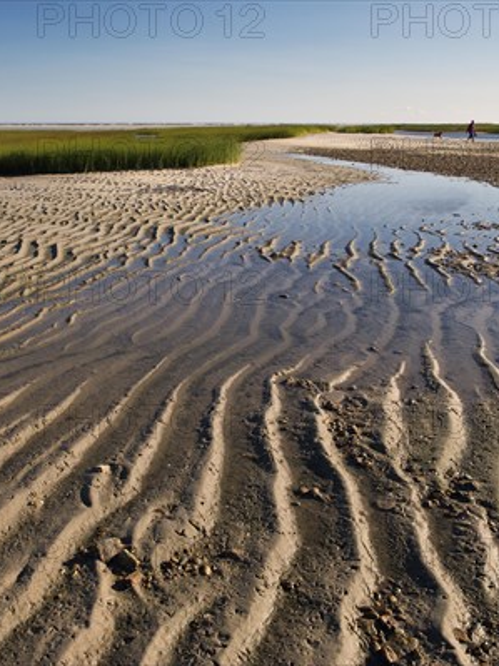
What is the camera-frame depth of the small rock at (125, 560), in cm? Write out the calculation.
Opposite edges: (113, 573), (135, 555)
Physical span across the view ~ 12.6 cm
Span in pixels = sqrt((135 - 113)**2 + (573 - 555)**2) = 28 px
Focal length ~ 670 px
Depth = focal length * physical span / span in pixels = 670 * 12.6 / 28 = 301.5 cm
